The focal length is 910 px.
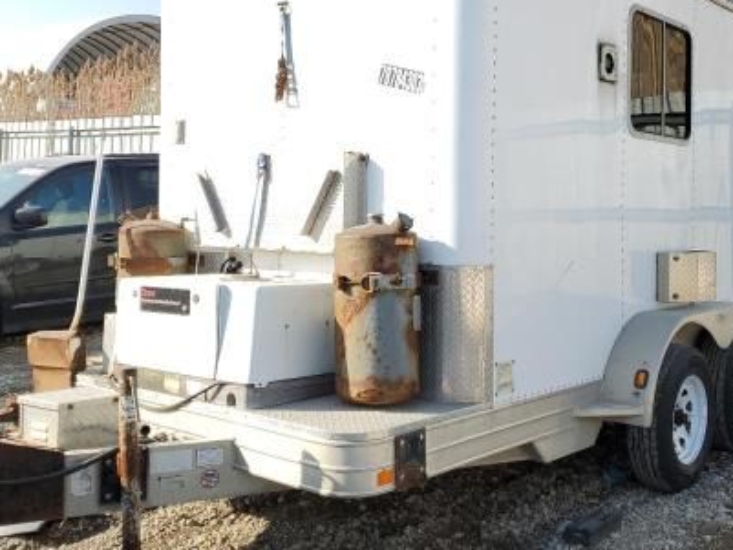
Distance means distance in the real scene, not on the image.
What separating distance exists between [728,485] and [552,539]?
1.40m

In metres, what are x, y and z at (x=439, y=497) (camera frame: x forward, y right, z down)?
(4.62, 0.37, 1.12)

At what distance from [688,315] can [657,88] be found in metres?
1.22

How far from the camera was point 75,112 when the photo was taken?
23921mm

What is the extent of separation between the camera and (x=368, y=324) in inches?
139

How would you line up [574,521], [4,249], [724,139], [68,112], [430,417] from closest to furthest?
[430,417] < [574,521] < [724,139] < [4,249] < [68,112]

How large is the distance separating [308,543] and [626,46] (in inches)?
111

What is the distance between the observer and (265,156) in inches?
170

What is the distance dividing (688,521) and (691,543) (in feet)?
0.89

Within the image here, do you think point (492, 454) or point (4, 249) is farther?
point (4, 249)

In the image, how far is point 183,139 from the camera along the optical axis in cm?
474

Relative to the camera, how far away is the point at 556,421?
13.6ft

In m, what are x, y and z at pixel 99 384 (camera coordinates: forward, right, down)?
(4.20, -1.21, 0.49)

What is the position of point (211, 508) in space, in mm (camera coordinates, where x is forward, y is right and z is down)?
(4516, -754, 1135)

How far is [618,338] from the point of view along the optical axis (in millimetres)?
4552

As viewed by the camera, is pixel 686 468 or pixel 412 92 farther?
pixel 686 468

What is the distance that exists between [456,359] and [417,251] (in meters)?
0.46

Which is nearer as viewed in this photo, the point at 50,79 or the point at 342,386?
the point at 342,386

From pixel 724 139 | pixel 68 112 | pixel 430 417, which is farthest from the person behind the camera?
pixel 68 112

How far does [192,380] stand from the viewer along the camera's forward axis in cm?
377

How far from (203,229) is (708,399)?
293 centimetres

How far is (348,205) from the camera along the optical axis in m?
3.92

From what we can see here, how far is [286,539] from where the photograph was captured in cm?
411
